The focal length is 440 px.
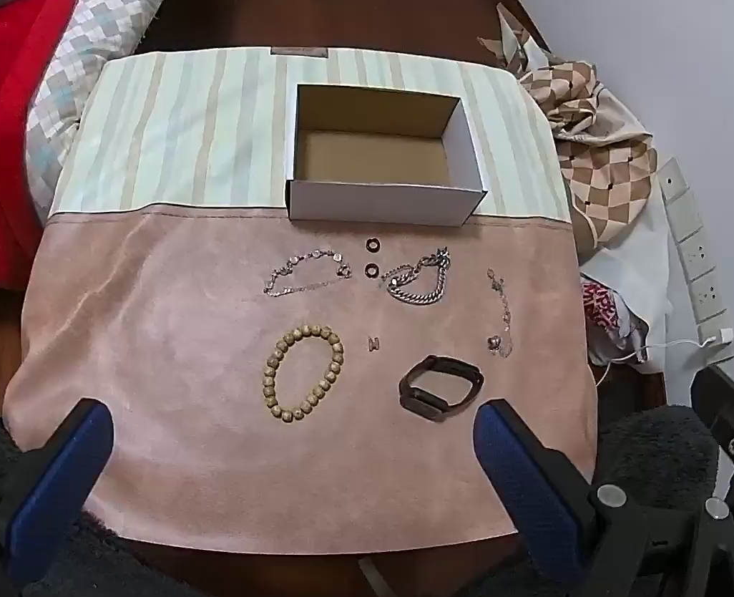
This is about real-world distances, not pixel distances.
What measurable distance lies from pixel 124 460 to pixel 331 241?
10.87 inches

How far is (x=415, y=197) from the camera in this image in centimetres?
38.4

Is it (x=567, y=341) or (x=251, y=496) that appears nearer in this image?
(x=251, y=496)

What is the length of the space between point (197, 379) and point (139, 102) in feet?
1.105

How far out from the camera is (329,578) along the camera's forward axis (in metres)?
0.683

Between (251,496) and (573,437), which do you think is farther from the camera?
(573,437)

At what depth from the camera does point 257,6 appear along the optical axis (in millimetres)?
1127

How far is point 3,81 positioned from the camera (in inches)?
13.69

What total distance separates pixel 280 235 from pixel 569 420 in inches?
13.38

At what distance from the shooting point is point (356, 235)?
1.376 feet

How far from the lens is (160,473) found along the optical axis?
31.6cm

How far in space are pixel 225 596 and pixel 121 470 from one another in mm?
518

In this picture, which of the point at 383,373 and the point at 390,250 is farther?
the point at 390,250

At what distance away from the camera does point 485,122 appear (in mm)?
498

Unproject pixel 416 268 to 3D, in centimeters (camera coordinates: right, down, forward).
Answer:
(4.7, -2.9, 41.8)

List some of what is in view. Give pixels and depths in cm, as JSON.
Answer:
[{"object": "open cardboard box", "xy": [383, 205], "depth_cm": 39.5}, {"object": "pink cloth", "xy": [180, 432], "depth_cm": 33.2}]

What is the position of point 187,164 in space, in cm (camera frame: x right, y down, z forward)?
(-18.3, -14.0, 41.3)

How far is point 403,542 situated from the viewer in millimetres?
335
